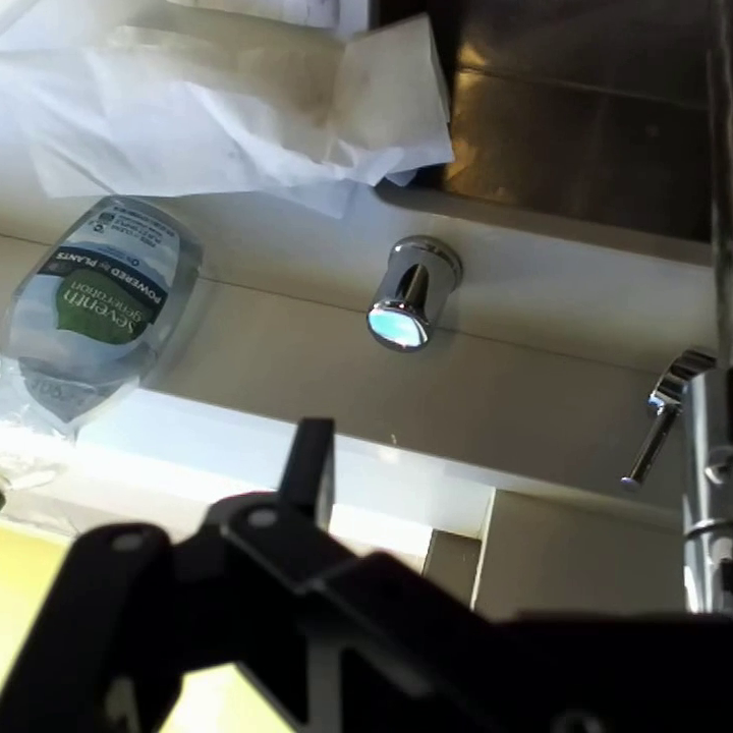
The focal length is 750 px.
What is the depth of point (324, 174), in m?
0.378
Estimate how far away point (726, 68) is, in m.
0.491
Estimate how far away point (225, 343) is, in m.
0.497
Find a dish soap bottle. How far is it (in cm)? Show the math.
Pixel: (95, 314)
Endpoints: (2, 327), (103, 409)
Apparent size = sqrt((103 - 2)^2 + (409 - 327)^2) = 130 px
Actual size: about 7.1 cm
Depth = focal length * actual size / apparent size = 750 * 7.1 / 130 = 41.0 cm
